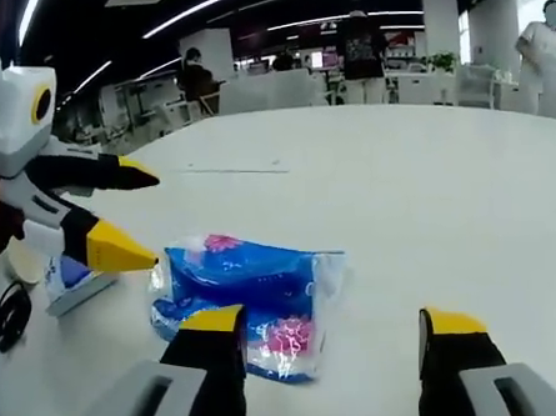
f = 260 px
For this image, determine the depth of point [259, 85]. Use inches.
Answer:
roughly 43.5 in
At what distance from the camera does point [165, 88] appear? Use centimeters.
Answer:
roughly 514.4 cm
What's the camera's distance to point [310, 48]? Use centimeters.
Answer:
roughly 296.0 cm
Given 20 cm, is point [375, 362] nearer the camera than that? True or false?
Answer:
true
